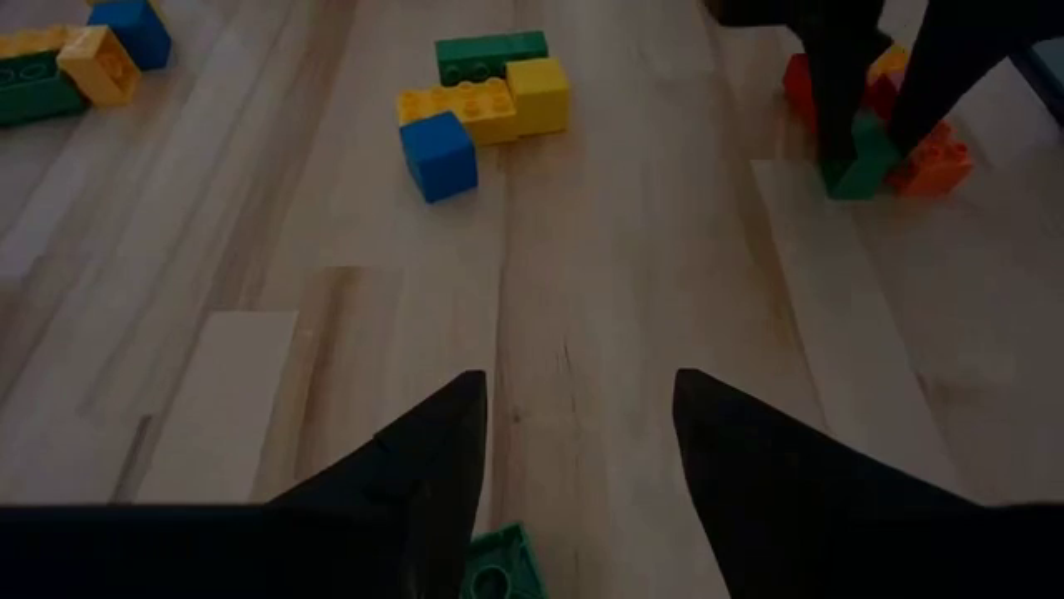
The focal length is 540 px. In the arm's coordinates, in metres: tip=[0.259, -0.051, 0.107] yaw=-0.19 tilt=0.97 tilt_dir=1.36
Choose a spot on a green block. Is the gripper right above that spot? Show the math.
Green block: at (497, 576)
Going straight down, the gripper lands at: (554, 531)
Gap right in the picture ~ -0.020 m
Gap up in the picture ~ -0.019 m
Picture right, in the arm's axes = (cos(yaw), sin(yaw)) = (cos(-0.19), sin(-0.19)) = (0.982, -0.189)
Picture up, in the arm's axes = (-sin(yaw), cos(yaw)) = (0.189, 0.982)
Move = gap right * picture right + gap up * picture up = -0.020 * (0.982, -0.189) + (-0.019) * (0.189, 0.982) = (-0.023, -0.015) m
Goal = tip + move = (0.259, -0.051) + (-0.023, -0.015) = (0.236, -0.066) m
Length of the move = sqrt((-0.023)**2 + (-0.015)**2) = 0.027 m
Lined up (within 0.02 m)? 0.027 >= 0.02, so no
